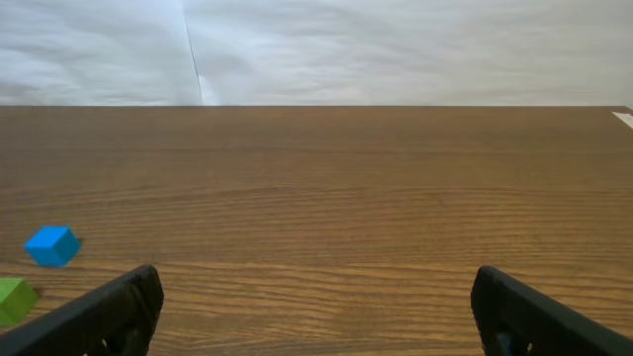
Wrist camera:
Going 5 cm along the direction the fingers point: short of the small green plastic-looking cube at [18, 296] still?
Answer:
yes
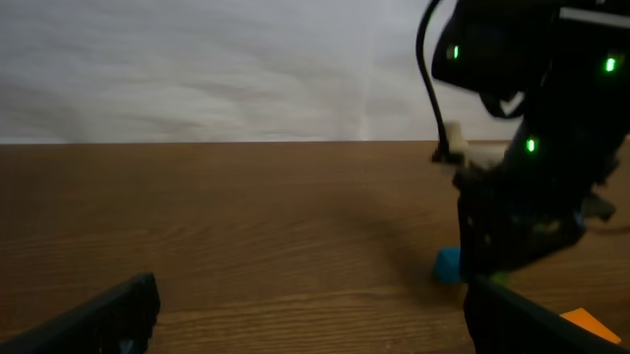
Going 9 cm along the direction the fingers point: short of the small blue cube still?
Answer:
yes
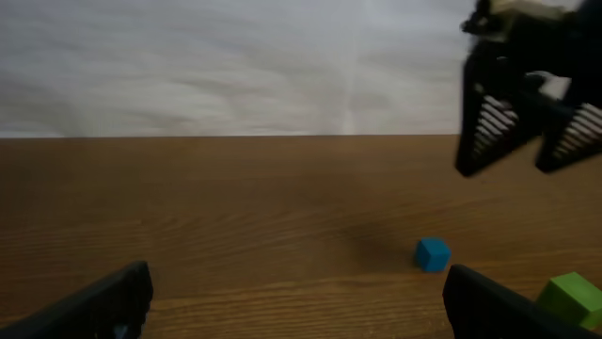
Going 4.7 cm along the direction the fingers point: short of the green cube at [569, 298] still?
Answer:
yes
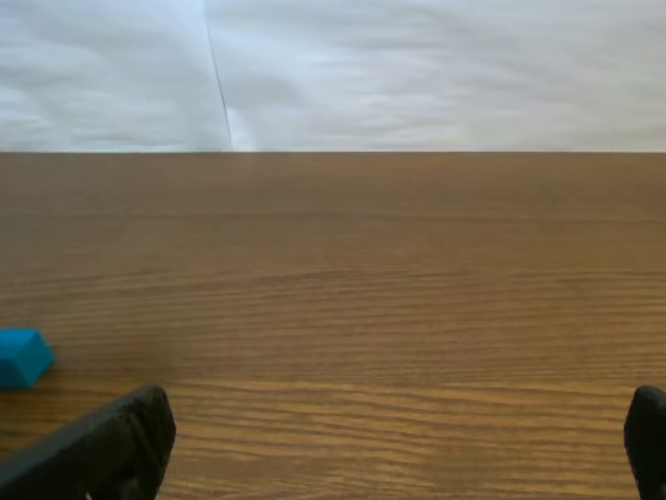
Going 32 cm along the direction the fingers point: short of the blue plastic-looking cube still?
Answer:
no
